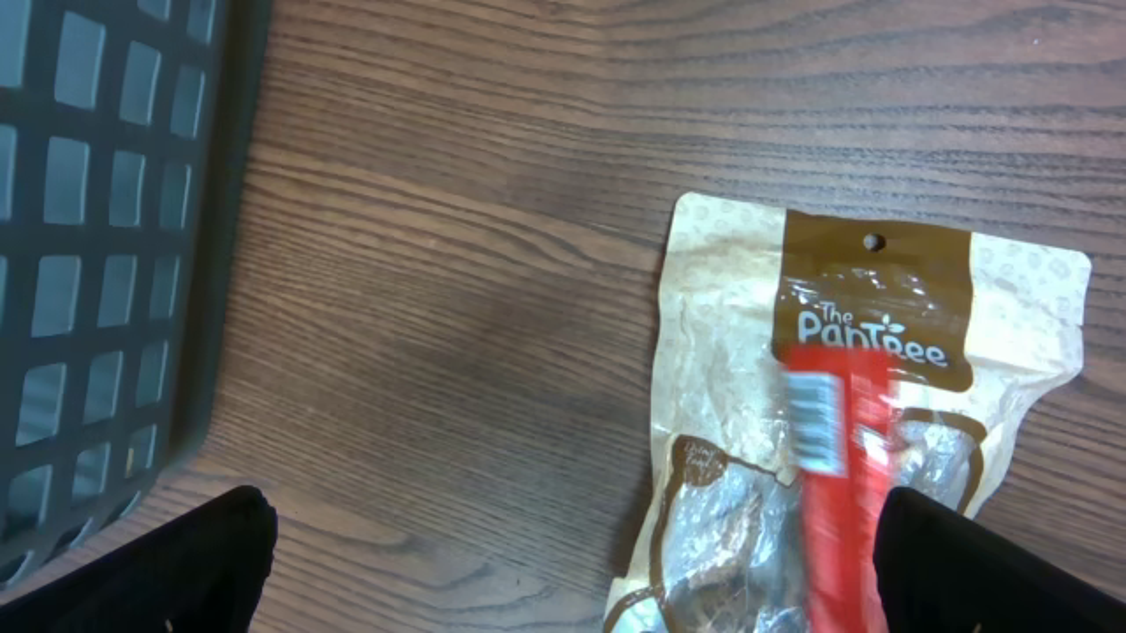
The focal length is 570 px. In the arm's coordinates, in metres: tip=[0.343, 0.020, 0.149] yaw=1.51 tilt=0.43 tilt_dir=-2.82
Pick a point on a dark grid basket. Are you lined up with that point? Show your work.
Dark grid basket: pixel (127, 71)
Where the gripper would land: (622, 375)
Error right in the picture ≈ -0.159 m
Error up in the picture ≈ 0.108 m
Picture right, in the arm's axes = (cos(yaw), sin(yaw)) = (cos(1.51), sin(1.51)) = (0.061, 0.998)
Picture up, in the arm's axes = (-sin(yaw), cos(yaw)) = (-0.998, 0.061)
Move = error right × picture right + error up × picture up = -0.159 × (0.061, 0.998) + 0.108 × (-0.998, 0.061) = (-0.117, -0.152) m
Target = tip + move = (0.343, 0.020) + (-0.117, -0.152) = (0.226, -0.132) m
Length of the move = √((-0.117)² + (-0.152)²) = 0.192 m
Lined up (within 0.02 m)? 0.192 ≥ 0.02, so no
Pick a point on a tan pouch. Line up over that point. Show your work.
Tan pouch: pixel (956, 298)
Where the gripper would land: (622, 375)
Error right in the picture ≈ 0.124 m
Error up in the picture ≈ 0.037 m
Picture right, in the arm's axes = (cos(yaw), sin(yaw)) = (cos(1.51), sin(1.51)) = (0.061, 0.998)
Picture up, in the arm's axes = (-sin(yaw), cos(yaw)) = (-0.998, 0.061)
Move = error right × picture right + error up × picture up = 0.124 × (0.061, 0.998) + 0.037 × (-0.998, 0.061) = (-0.029, 0.126) m
Target = tip + move = (0.343, 0.020) + (-0.029, 0.126) = (0.314, 0.146) m
Length of the move = √((-0.029)² + 0.126²) = 0.129 m
Lined up to begin with (within 0.02 m)? 0.129 ≥ 0.02, so no
